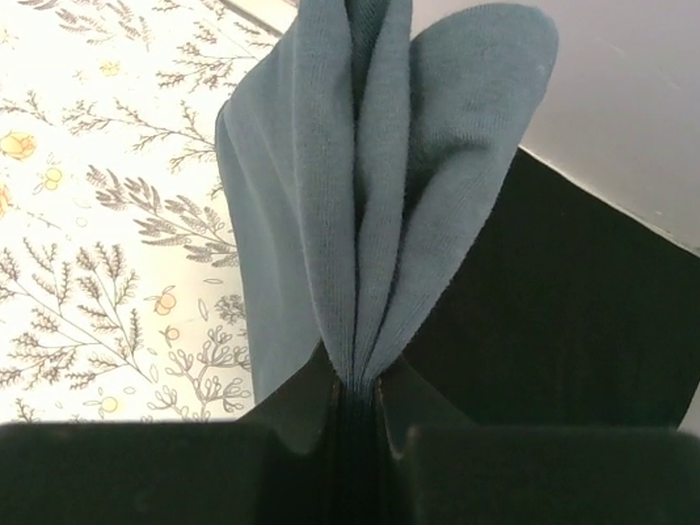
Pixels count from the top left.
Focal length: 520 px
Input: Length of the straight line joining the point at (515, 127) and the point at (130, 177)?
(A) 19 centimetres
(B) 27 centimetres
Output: B
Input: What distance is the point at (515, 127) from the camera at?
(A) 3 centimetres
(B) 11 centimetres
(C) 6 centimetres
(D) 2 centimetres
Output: B
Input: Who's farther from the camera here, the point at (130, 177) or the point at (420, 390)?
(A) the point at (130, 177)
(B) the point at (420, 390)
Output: A
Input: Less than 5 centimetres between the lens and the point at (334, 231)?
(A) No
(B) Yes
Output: A
